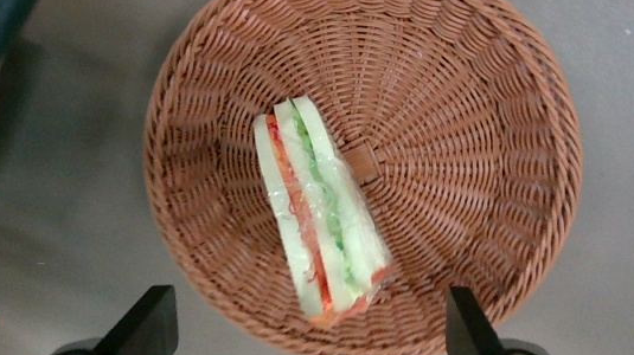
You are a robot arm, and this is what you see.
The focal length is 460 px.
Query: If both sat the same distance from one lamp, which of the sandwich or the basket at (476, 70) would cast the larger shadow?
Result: the basket
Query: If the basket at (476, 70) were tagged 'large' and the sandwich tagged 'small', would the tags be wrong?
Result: no
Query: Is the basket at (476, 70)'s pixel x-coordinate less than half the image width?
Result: no
